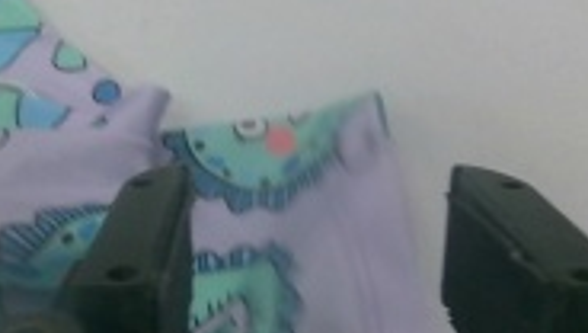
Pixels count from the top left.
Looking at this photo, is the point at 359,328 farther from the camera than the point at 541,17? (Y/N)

N.

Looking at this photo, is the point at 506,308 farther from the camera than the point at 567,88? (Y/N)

N.

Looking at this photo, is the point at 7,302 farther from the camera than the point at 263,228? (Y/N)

N.

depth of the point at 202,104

198 millimeters.

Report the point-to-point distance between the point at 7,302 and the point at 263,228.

64 millimeters.

